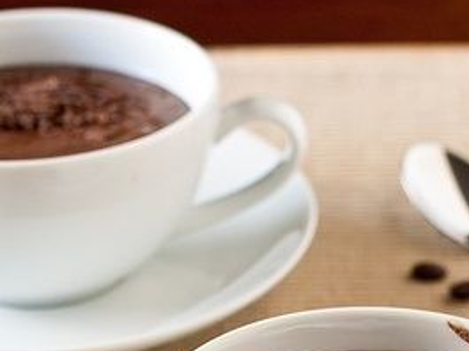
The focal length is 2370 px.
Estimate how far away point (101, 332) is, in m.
0.724
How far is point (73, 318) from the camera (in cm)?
73.5
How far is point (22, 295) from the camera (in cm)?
73.0
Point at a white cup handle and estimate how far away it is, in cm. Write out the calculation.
Pixel: (262, 181)
Opposite edges: (183, 236), (287, 103)
Size in pixels = sqrt((287 - 183)**2 + (236 - 103)**2) = 169 px
True size ~ 5.6 cm
Distance = focal length * true size / size in pixels = 2370 * 5.6 / 169 = 78.5 cm
